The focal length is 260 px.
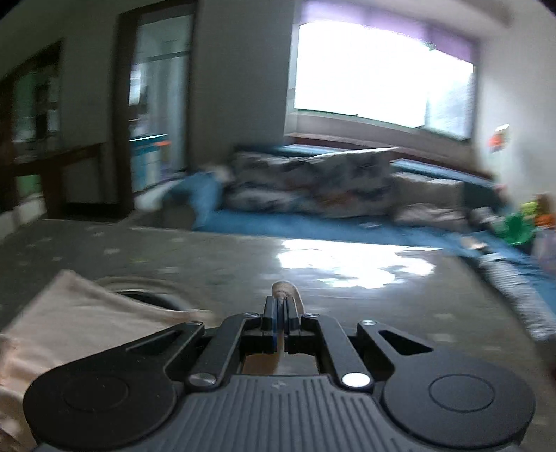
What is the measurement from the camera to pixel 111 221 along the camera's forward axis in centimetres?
221.8

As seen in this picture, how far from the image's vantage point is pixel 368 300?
1.234 feet

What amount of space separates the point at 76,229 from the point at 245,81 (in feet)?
5.535

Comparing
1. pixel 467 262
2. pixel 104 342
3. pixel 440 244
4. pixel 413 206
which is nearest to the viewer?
pixel 104 342

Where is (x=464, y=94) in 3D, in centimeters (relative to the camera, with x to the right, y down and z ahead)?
(212.6, -155.5, 214.7)

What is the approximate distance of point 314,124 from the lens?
2.416 m

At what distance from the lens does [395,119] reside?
2.419 m

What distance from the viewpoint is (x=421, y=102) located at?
229.8 centimetres

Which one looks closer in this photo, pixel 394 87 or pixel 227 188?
pixel 227 188

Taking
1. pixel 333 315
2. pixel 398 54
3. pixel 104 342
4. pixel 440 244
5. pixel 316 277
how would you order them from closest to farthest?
pixel 104 342 → pixel 333 315 → pixel 316 277 → pixel 440 244 → pixel 398 54

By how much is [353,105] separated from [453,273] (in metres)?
2.428

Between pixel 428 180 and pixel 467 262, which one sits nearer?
pixel 467 262

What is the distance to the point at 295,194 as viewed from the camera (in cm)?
172.0

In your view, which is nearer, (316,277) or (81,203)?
(316,277)

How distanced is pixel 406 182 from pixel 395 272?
1.494m

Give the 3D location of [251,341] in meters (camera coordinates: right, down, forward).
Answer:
(-0.010, 0.043, 0.091)

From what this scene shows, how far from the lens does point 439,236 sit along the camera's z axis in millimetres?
1455

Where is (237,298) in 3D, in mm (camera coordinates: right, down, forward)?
(-60, 105, 369)

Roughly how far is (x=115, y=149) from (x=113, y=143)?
0.220 ft

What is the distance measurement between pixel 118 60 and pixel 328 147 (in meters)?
2.099

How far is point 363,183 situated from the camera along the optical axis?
5.625 ft

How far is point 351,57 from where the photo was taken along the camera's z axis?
2.226 meters

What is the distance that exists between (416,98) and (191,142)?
7.595 ft
